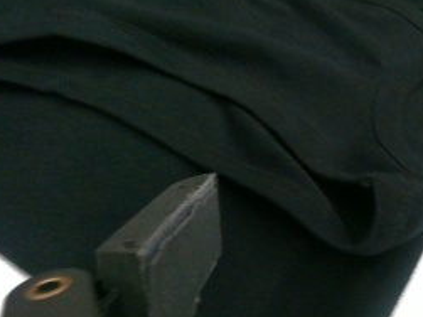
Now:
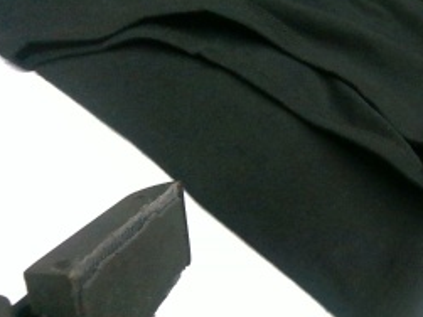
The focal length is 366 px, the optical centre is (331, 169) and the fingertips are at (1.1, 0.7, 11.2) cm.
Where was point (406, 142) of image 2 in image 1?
[313, 180]
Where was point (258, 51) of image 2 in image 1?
[133, 77]
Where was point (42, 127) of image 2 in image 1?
out of view
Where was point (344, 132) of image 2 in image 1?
[240, 176]
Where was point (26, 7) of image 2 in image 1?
out of view
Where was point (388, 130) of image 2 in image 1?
[291, 167]
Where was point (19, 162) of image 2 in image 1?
out of view
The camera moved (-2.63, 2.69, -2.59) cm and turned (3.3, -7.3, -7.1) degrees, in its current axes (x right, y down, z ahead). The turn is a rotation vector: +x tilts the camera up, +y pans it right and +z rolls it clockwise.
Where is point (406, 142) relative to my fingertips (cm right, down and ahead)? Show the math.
In image 1: (313, 180)
Lens distortion: small
Without the rotation = (313, 180) rotated by (-3.3, 7.3, 7.1) degrees = (357, 202)
Parallax in y = 202 − 142 = 60 px
Pixels from centre = 202 − 169 = 33 px
Depth = (focal length × move down − pixels from centre × move ahead) ÷ parallax = (366 × 2.69 − 33 × (-2.59)) ÷ 60 = (984.54 − (-85.47)) ÷ 60 = 1070.01 ÷ 60 = 17.8 cm
Right of the camera = (x − centre x) × depth ÷ focal length = (406 − 331) × 17.8 ÷ 366 = 3.6 cm
Down from the camera = (y − centre y) × depth ÷ focal length = (142 − 169) × 17.8 ÷ 366 = -1.3 cm
Offset = (right, down, depth) − fingertips = (3.6, -1.3, 17.8) − (1.1, 0.7, 11.2) = (2.5, -2.0, 6.6) cm
Would the fingertips close on that exact spot? no
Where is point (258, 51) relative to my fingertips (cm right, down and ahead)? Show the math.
In image 1: (133, 77)
Lens distortion: small
Without the rotation = (133, 77) rotated by (-3.3, 7.3, 7.1) degrees = (202, 84)
Parallax in x = 202 − 258 = -56 px
Pixels from centre = 202 − 331 = -129 px
Depth = (focal length × move right − pixels from centre × move ahead) ÷ parallax = (366 × (-2.63) − (-129) × (-2.59)) ÷ (-56) = (-962.58 − 334.11) ÷ (-56) = -1296.69 ÷ (-56) = 23.2 cm
Right of the camera = (x − centre x) × depth ÷ focal length = (258 − 331) × 23.2 ÷ 366 = -4.6 cm
Down from the camera = (y − centre y) × depth ÷ focal length = (51 − 169) × 23.2 ÷ 366 = -7.5 cm
Offset = (right, down, depth) − fingertips = (-4.6, -7.5, 23.2) − (1.1, 0.7, 11.2) = (-5.7, -8.2, 12.0) cm
Would the fingertips close on that exact spot? no
